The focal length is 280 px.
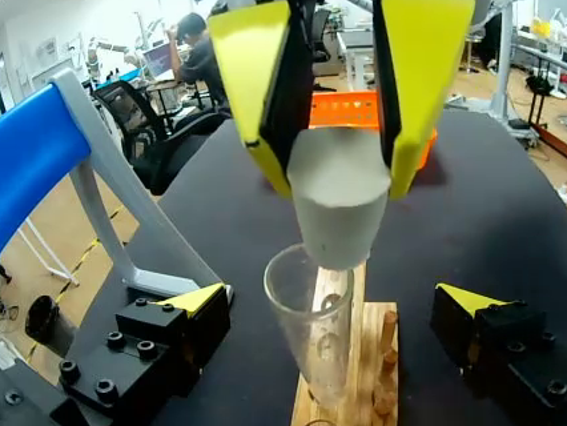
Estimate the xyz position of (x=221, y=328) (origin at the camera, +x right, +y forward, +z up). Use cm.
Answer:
(-2.6, 10.5, -4.6)

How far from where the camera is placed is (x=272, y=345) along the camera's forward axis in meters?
0.26

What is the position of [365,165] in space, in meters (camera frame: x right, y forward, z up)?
(0.020, 0.068, 0.012)

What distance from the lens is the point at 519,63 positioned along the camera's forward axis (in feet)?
10.49

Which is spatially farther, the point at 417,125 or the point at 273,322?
the point at 273,322

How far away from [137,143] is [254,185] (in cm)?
101.4

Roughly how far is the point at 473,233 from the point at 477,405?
21.6cm

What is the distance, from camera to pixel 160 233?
0.778 ft

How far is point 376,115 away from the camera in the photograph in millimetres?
487

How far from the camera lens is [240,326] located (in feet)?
0.92

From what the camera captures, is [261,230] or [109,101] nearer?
[261,230]

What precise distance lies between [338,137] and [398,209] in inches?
12.56

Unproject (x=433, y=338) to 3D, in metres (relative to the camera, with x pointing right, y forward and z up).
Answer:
(0.136, 0.222, -0.124)

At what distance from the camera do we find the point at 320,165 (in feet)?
0.23

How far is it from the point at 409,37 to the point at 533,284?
0.32m

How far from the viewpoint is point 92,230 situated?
6.015ft

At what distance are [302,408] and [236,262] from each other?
19.7 cm

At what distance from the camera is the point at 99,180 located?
8.083ft

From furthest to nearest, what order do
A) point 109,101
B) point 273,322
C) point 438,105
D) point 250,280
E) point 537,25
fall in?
point 537,25 > point 109,101 > point 250,280 > point 273,322 > point 438,105

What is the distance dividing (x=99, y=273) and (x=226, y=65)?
73.64 inches

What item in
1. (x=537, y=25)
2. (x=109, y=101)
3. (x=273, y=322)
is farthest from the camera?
(x=537, y=25)

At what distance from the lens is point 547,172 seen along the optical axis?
130.6 cm

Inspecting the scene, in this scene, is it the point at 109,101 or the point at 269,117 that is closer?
the point at 269,117
